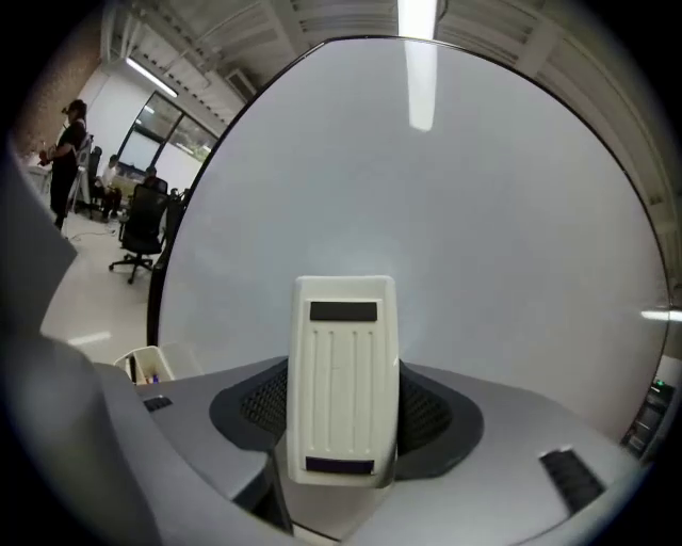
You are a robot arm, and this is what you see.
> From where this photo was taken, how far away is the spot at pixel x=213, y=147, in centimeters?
16.2 centimeters.
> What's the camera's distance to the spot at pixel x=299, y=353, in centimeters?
Around 6.8 centimeters.
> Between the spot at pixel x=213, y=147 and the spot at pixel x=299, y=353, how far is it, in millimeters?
My estimate is 297 millimeters.
